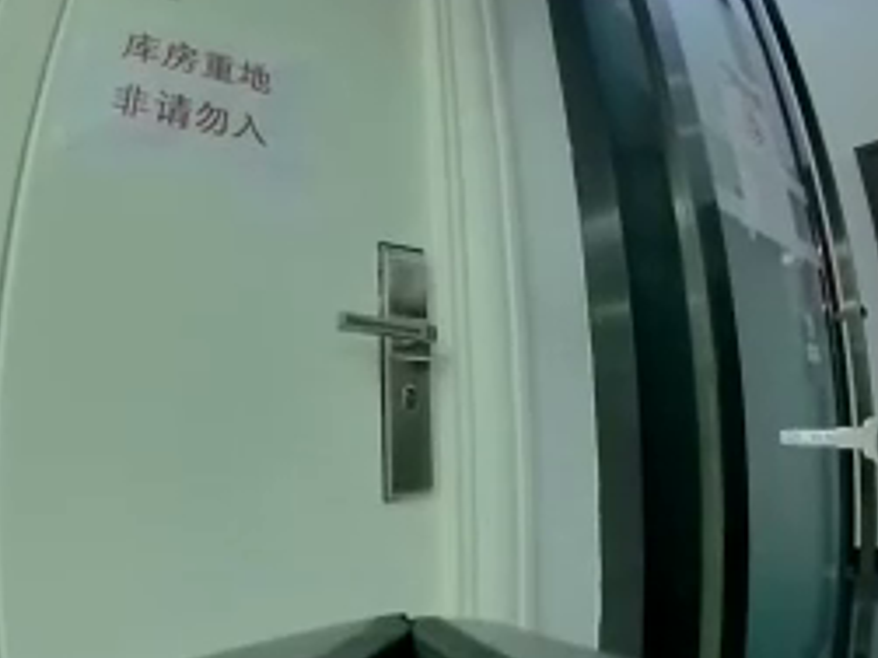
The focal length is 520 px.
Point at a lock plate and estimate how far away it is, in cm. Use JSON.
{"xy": [404, 369], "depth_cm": 69.1}
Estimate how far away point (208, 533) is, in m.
0.52
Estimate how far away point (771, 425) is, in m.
0.96
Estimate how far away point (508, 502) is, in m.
0.70
